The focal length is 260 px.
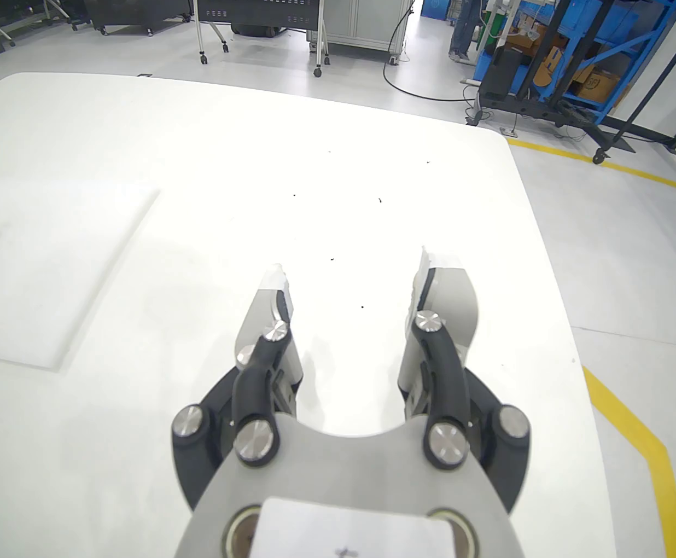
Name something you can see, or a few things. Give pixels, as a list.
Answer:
- thin white flat sheet (45, 249)

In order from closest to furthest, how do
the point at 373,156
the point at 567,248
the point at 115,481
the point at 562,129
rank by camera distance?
the point at 115,481
the point at 373,156
the point at 567,248
the point at 562,129

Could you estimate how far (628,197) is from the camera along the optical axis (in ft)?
4.616

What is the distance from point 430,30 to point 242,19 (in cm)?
291.3

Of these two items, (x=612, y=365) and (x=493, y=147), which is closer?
(x=493, y=147)

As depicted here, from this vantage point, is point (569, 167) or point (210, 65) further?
point (210, 65)

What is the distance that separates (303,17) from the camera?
6.047 ft

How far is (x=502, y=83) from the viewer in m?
1.614

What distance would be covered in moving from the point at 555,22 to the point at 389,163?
84.17 inches

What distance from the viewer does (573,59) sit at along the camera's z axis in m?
1.463

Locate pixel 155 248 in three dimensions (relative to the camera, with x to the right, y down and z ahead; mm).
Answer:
(-174, -30, 249)

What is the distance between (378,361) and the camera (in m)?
0.208

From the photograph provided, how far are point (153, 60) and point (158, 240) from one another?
312.9cm

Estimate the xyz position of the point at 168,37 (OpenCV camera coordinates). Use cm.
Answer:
(-186.0, -263.8, 255.5)

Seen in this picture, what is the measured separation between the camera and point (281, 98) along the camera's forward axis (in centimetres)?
42.4

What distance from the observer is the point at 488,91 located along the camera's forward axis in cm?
166.3

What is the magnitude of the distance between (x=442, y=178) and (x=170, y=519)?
1.331 ft

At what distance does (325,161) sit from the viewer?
13.24 inches
